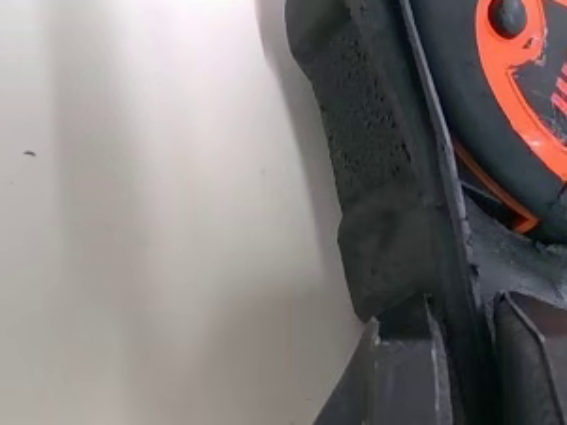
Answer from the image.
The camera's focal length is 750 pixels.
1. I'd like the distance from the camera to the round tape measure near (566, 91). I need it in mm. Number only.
120
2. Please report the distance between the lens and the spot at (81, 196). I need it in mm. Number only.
113
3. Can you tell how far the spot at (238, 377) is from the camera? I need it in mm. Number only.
112
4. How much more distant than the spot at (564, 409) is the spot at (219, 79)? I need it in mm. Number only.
67
